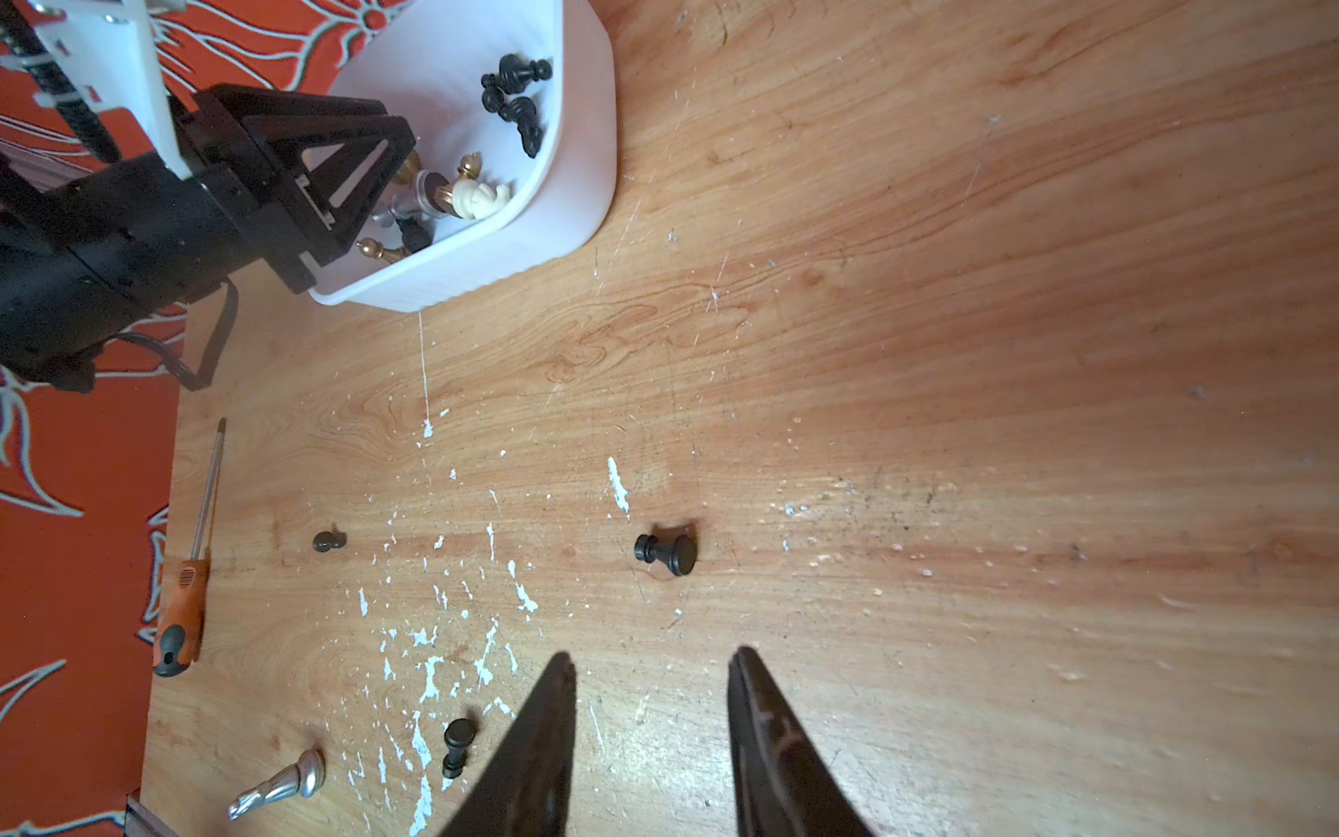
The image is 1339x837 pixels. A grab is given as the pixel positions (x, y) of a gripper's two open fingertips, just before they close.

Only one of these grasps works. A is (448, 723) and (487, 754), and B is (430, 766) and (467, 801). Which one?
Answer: A

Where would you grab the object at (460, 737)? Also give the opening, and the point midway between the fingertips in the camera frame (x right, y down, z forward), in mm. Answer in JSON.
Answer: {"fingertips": [[454, 794], [477, 703]], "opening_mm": 55, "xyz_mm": [-115, 193, 285]}

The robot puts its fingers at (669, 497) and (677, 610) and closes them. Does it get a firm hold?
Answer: Yes

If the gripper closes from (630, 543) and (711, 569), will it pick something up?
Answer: Yes

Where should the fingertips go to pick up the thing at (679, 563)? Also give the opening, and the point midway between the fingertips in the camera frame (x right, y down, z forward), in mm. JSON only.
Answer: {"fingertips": [[664, 589], [674, 506]], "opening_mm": 37, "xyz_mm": [7, 63, 228]}

